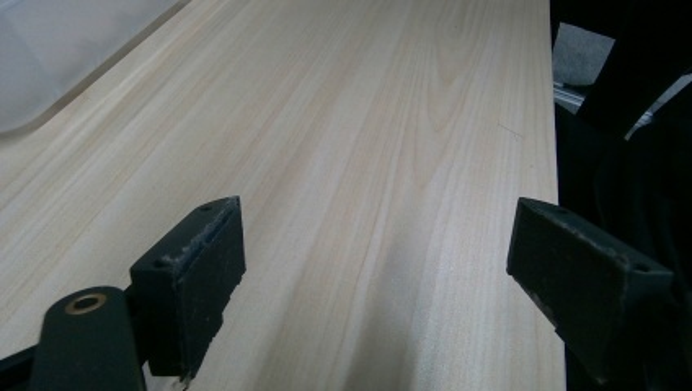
Prompt: Let me know the depth of point (84, 87). Use a full sentence.
Response: From the lens, point (84, 87) is about 16.6 cm away.

Prompt: What is the distance between the camera and point (454, 168)? Use a full sentence.
Response: Point (454, 168) sits 17.8 cm from the camera.

Prompt: Would you say point (338, 106) is behind point (299, 331), depth-wise, from the camera's view? Return a boolean.
Response: True

Prompt: distance camera point (632, 289)
Use a full sentence.
Response: The z-distance from the camera to point (632, 289) is 6.1 cm.

Prompt: Point (304, 237) and point (304, 80): which is further from the camera? Use a full sentence.
Response: Of point (304, 237) and point (304, 80), the one farther from the camera is point (304, 80).

